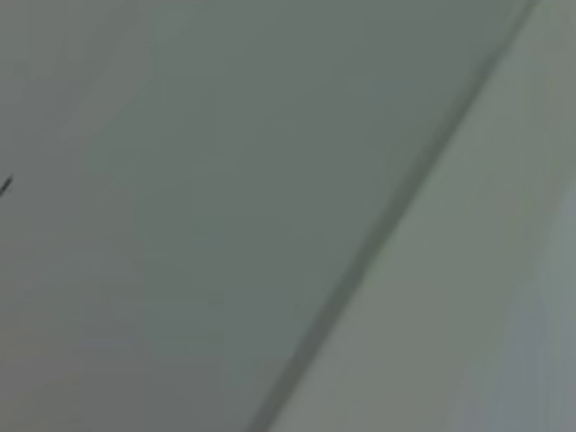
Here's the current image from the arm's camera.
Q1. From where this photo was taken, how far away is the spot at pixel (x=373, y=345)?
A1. 122.6cm

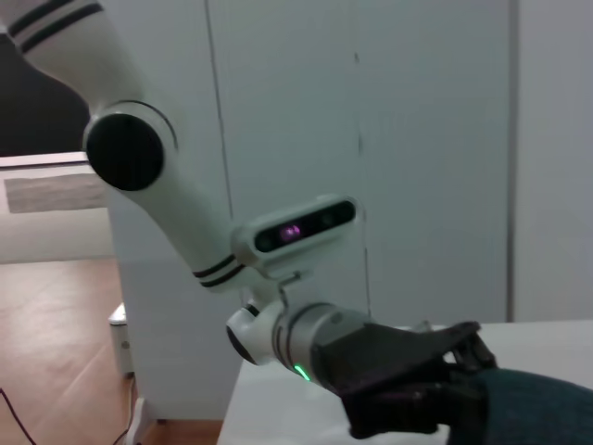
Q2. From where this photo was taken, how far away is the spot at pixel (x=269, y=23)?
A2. 133.7cm

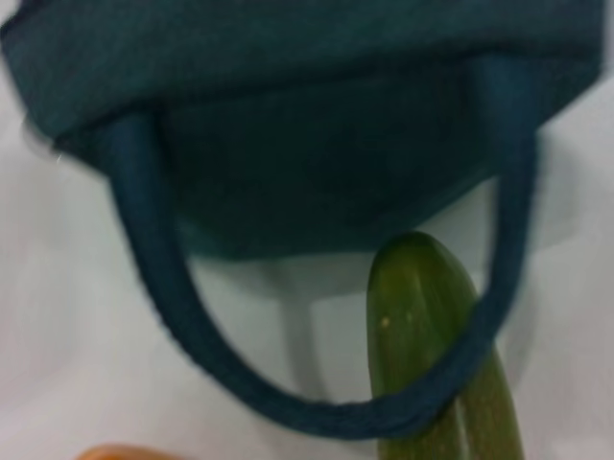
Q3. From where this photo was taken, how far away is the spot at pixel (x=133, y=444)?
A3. 27.9cm

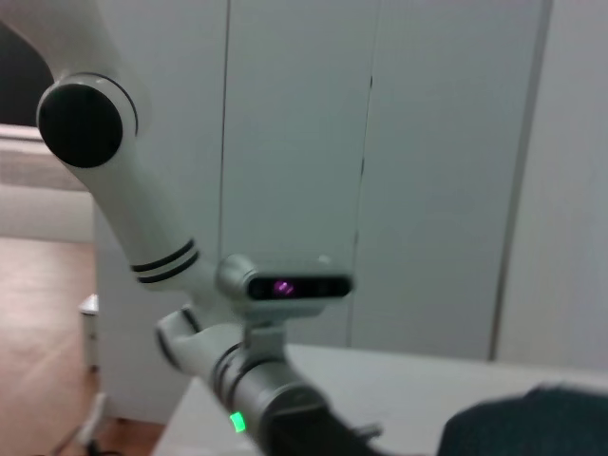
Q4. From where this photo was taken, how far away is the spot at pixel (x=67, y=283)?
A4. 275.9cm

